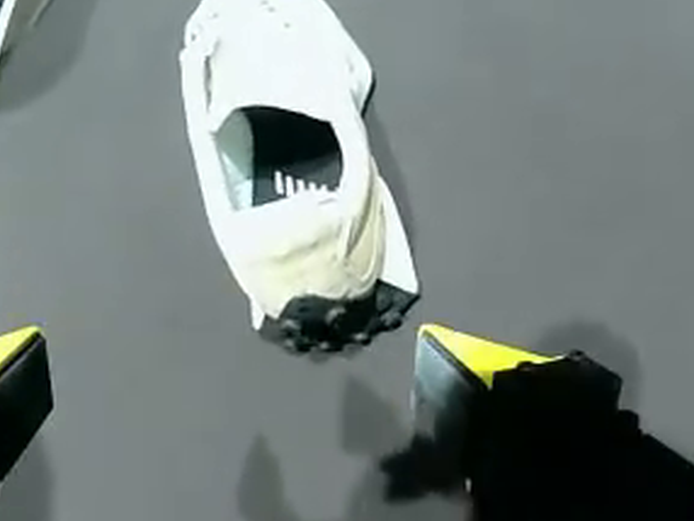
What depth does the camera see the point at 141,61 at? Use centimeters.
About 41.2 centimeters.
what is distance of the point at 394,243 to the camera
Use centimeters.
About 28.3 centimeters.
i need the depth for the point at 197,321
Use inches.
About 12.2 inches.
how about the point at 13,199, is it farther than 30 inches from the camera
No.
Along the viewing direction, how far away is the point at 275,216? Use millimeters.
About 188 millimeters.
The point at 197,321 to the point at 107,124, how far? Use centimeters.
About 20.7 centimeters.
